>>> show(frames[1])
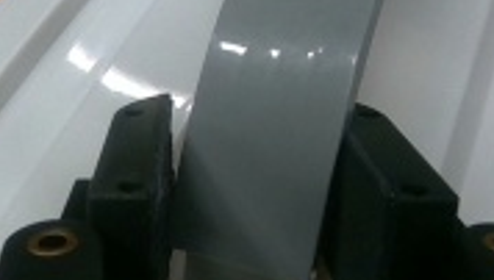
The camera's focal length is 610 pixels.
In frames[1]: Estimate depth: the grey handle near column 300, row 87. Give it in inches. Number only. 3.6
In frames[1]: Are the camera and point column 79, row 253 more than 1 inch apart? yes
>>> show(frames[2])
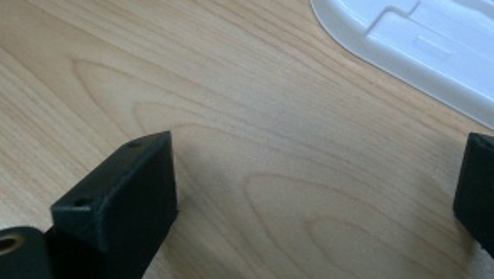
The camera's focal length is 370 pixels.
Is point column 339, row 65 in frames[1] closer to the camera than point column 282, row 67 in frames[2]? yes
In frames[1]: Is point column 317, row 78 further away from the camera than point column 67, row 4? no
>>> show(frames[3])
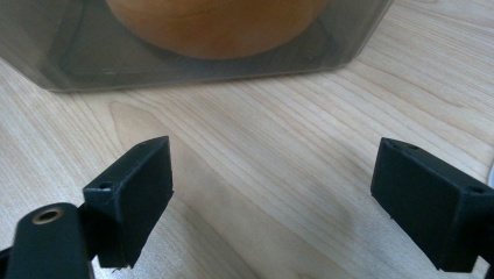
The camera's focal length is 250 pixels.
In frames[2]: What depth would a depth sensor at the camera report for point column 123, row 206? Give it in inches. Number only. 2.7
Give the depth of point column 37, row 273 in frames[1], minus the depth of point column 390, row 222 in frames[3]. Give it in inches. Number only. -1.8
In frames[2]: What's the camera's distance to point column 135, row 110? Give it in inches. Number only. 4.8
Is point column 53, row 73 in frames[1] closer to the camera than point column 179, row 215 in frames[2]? no
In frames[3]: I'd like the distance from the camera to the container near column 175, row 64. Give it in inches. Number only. 5.0
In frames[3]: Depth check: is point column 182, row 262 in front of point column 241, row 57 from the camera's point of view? yes
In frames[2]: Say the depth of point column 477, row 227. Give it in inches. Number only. 3.2
